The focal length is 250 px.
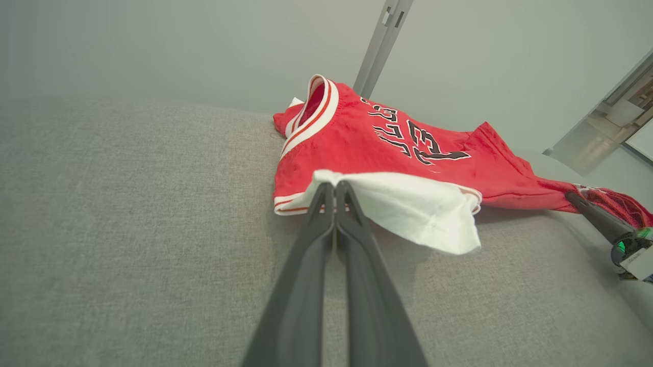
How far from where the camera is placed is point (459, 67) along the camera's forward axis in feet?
2.32

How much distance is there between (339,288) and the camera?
184mm

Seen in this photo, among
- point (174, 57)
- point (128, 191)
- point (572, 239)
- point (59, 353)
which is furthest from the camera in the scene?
point (174, 57)

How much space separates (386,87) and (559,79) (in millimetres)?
642

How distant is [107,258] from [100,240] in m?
0.02

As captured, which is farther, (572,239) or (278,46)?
(278,46)

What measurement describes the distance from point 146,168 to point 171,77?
431 millimetres

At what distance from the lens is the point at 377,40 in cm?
59.6

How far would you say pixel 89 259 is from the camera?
0.500ft

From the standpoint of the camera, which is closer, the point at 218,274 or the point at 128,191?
the point at 218,274

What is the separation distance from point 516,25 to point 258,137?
787 millimetres

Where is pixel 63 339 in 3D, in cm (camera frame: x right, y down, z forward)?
(-14.0, 8.7, 12.2)

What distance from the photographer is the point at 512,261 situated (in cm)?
25.9

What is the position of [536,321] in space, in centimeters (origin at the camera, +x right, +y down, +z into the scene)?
(19.0, 13.2, 21.5)

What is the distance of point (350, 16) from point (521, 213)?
501mm

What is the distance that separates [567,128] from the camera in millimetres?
1012

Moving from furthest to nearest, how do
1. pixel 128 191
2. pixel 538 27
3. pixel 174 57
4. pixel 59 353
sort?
pixel 538 27
pixel 174 57
pixel 128 191
pixel 59 353

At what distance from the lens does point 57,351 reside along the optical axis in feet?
0.39

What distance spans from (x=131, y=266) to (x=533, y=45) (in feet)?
3.35

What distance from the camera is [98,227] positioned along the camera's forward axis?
0.17 m

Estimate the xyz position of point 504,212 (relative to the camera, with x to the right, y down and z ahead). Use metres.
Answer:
(0.233, 0.047, 0.319)

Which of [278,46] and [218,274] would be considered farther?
[278,46]

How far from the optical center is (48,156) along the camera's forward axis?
0.648 feet
